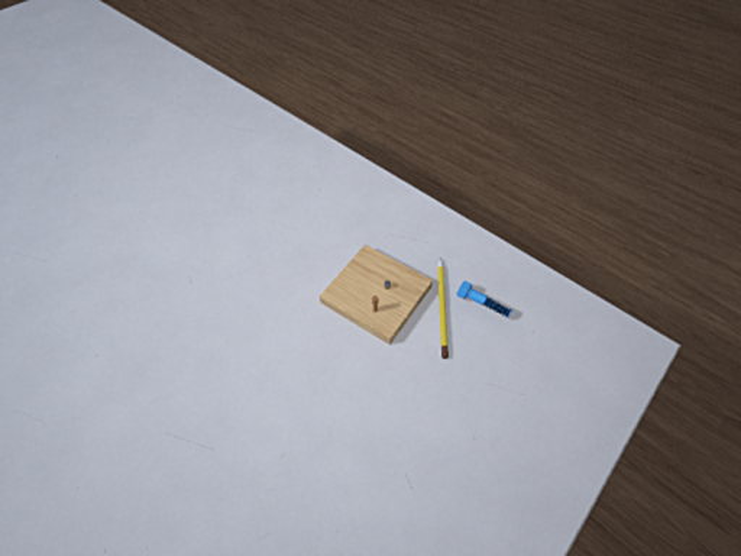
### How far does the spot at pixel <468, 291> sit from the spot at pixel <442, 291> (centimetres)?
2.8

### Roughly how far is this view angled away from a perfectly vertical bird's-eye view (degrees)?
35

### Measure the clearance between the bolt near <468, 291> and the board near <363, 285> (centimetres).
2.9

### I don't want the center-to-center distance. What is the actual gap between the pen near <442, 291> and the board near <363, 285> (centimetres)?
0.7

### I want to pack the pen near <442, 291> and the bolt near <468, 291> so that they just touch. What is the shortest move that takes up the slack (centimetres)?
1.3

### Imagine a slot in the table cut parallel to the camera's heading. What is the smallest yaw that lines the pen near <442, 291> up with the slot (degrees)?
3

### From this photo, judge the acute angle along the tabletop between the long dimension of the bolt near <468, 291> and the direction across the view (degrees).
34

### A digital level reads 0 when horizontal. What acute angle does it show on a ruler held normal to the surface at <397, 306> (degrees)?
90

